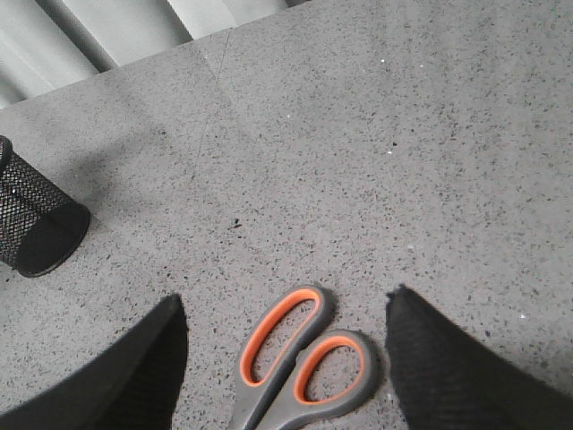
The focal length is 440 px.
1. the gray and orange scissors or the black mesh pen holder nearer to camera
gray and orange scissors
